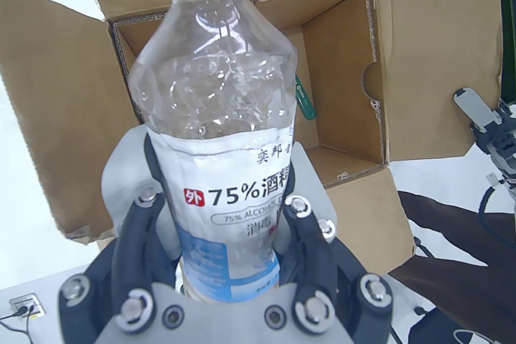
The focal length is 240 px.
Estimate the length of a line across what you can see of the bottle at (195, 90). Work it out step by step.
Physical size ≈ 6.0 cm
Edge pixels: (130, 89), (294, 93)
Size in pixels = √((294 - 130)² + (93 - 89)²) = 164 px
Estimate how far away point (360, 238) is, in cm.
27.0
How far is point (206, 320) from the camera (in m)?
0.056
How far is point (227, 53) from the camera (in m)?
0.076
